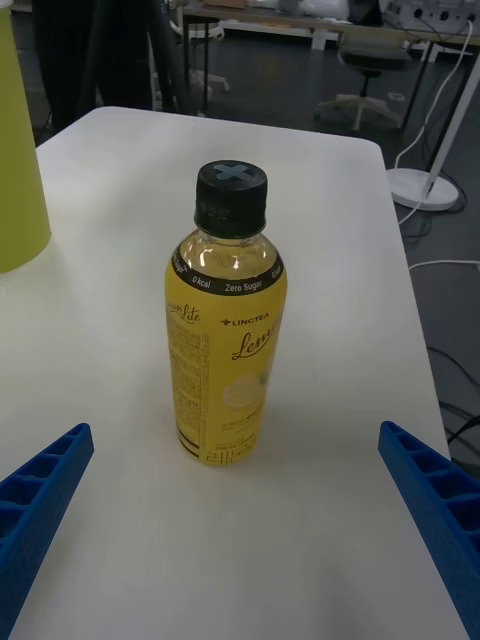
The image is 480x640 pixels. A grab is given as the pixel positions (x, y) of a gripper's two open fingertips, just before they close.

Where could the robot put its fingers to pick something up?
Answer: [[164, 228], [287, 260]]

